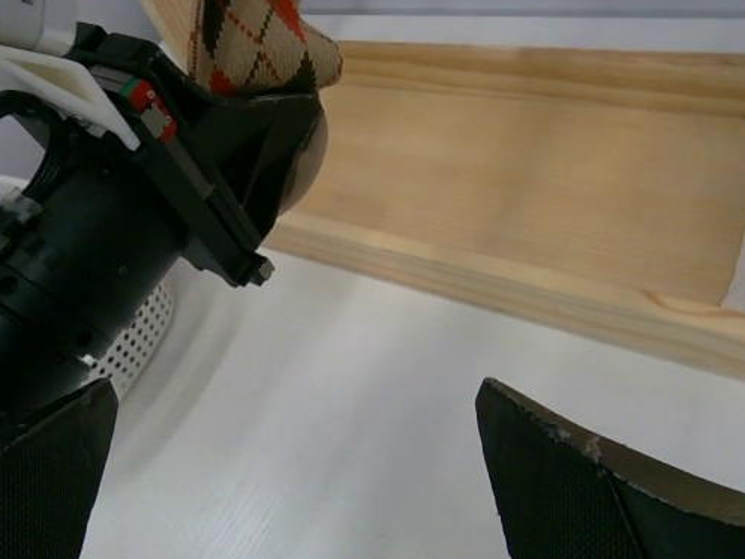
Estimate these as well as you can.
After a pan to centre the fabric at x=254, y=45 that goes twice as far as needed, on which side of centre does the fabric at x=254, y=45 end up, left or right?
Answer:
right
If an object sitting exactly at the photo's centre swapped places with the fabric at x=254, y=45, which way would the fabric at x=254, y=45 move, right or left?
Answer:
right
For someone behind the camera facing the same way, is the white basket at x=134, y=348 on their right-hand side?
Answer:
no
